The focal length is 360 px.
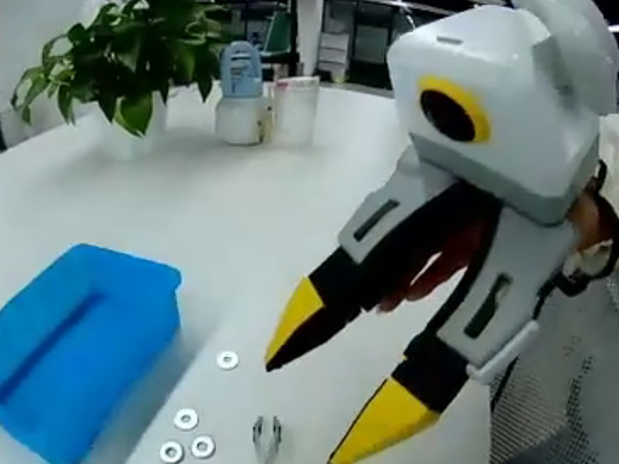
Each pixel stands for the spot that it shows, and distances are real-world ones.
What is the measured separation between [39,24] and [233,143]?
2584 mm

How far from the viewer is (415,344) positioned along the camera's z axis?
4.96 inches

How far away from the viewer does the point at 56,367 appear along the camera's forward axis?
0.707ft

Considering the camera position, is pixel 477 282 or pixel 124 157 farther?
pixel 124 157

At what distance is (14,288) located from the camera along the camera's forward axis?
0.947 ft

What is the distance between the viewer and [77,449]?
0.157 metres

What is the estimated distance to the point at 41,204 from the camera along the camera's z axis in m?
0.451

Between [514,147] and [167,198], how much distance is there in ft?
1.507

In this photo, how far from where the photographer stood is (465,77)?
91 millimetres

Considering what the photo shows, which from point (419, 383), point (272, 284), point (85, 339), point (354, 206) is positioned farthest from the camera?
point (354, 206)

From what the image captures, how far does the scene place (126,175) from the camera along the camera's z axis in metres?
0.541

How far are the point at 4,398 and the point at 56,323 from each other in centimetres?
8.6

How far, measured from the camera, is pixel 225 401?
221mm

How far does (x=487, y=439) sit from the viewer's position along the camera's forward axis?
0.209m

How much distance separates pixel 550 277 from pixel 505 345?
0.030 m

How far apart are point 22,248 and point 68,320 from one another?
0.186 metres

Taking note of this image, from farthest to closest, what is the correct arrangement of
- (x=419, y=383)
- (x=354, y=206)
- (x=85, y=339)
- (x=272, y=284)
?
(x=354, y=206) → (x=272, y=284) → (x=85, y=339) → (x=419, y=383)

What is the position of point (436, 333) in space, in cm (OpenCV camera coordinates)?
(4.7, 3.6, 12.3)

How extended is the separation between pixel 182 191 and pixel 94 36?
321 millimetres

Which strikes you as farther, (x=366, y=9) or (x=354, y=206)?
(x=366, y=9)

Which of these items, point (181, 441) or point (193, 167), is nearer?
point (181, 441)

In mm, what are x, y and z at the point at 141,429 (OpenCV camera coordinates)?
(-110, 128, 192)

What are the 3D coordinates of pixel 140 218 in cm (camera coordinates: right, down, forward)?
(-21.3, -2.3, 42.2)
